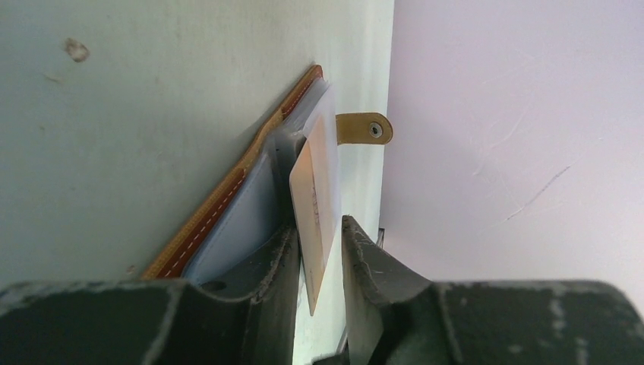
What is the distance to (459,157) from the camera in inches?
23.42

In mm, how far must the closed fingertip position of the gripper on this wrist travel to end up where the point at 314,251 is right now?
14

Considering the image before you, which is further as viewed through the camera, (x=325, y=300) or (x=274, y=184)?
(x=325, y=300)

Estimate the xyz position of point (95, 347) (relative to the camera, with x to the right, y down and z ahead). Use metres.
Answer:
(-0.021, 0.015, 0.030)

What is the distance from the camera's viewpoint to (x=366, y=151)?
1.242 feet

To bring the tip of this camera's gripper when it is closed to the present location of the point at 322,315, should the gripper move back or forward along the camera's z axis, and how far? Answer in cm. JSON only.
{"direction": "forward", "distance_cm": 10.7}

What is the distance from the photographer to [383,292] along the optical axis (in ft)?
0.214

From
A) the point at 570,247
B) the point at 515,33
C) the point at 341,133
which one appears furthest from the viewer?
the point at 570,247

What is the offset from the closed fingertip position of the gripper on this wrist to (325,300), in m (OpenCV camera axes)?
(0.003, 0.076, 0.112)

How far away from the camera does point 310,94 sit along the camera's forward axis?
0.164 meters

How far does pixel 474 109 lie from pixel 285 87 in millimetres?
512

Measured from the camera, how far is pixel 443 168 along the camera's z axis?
607mm

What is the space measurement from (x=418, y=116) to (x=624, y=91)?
12.14 inches

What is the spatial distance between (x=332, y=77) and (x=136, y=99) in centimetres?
16.2

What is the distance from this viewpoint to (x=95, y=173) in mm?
64

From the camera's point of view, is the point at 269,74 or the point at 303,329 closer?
the point at 269,74

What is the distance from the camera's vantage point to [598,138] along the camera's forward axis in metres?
0.524

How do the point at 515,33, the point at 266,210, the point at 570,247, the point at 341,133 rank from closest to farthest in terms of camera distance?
the point at 266,210 < the point at 341,133 < the point at 515,33 < the point at 570,247

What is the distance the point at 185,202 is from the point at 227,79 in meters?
0.041

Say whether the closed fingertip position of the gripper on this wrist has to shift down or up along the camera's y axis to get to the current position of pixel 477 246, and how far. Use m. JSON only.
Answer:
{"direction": "down", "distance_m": 0.103}

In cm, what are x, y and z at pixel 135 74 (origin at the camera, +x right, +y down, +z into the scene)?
(-4.1, -2.4, 7.1)

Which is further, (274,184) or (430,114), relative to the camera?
(430,114)

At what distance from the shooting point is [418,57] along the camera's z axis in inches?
22.55

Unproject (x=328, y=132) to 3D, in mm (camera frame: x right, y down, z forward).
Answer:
(3, -27, 173)

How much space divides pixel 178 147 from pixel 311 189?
0.217ft

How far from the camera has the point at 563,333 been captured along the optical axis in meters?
0.031

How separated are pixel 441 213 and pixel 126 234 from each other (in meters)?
0.622
